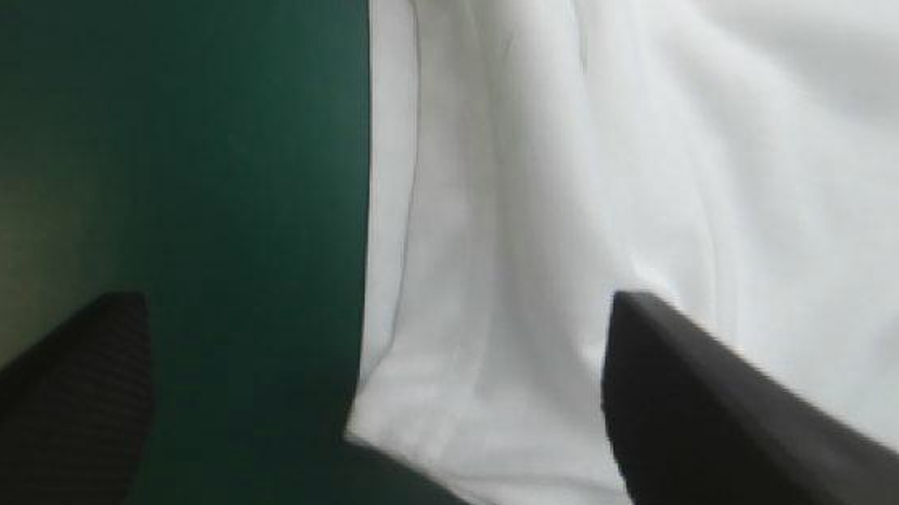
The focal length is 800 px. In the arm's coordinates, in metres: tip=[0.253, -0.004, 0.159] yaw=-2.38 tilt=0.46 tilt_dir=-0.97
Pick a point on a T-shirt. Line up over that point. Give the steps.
T-shirt: pixel (625, 81)
Spot straight below the gripper: (357, 291)
Error right in the picture ≈ 0.069 m
Error up in the picture ≈ 0.050 m
Picture right, in the arm's axes = (cos(yaw), sin(yaw)) = (cos(-2.38), sin(-2.38)) = (-0.724, -0.690)
Picture up, in the arm's axes = (-sin(yaw), cos(yaw)) = (0.690, -0.724)
Move = error right × picture right + error up × picture up = 0.069 × (-0.724, -0.690) + 0.050 × (0.690, -0.724) = (-0.015, -0.084) m
Goal = tip + move = (0.253, -0.004) + (-0.015, -0.084) = (0.238, -0.088) m
Length of the move = √((-0.015)² + (-0.084)²) = 0.085 m
Lined up already (within 0.02 m)? 0.085 ≥ 0.02, so no
